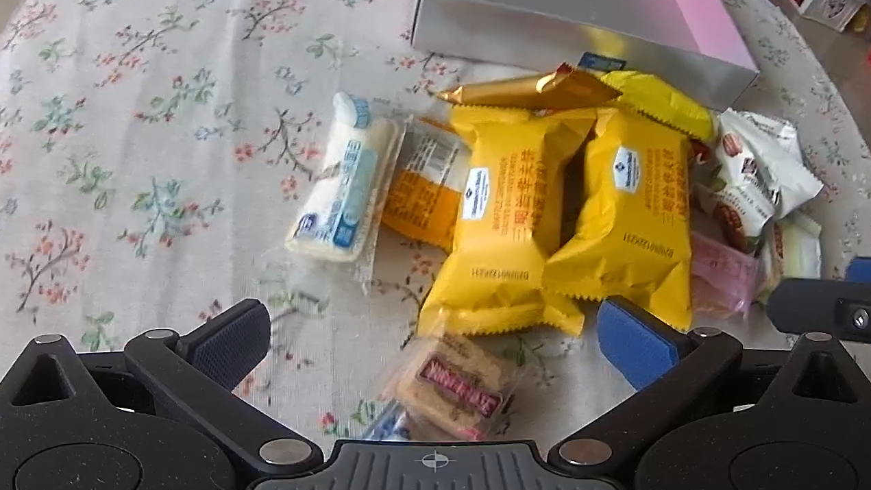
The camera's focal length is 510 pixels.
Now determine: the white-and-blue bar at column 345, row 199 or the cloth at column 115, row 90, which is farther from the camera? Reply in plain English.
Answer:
Between the white-and-blue bar at column 345, row 199 and the cloth at column 115, row 90, the one lying at greater depth is the cloth.
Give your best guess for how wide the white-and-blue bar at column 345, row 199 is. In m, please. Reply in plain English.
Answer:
The white-and-blue bar at column 345, row 199 measures 0.032 m across.
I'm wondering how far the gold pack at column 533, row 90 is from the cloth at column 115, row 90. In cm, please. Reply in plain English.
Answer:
Measured point to point, the cloth at column 115, row 90 and the gold pack at column 533, row 90 are 24.8 cm apart.
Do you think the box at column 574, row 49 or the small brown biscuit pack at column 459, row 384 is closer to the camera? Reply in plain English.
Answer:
When the box at column 574, row 49 and the small brown biscuit pack at column 459, row 384 are compared by distance to the camera, the closer is the small brown biscuit pack.
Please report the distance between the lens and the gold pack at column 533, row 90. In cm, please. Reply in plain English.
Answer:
The distance from the camera to the gold pack at column 533, row 90 is 23.3 cm.
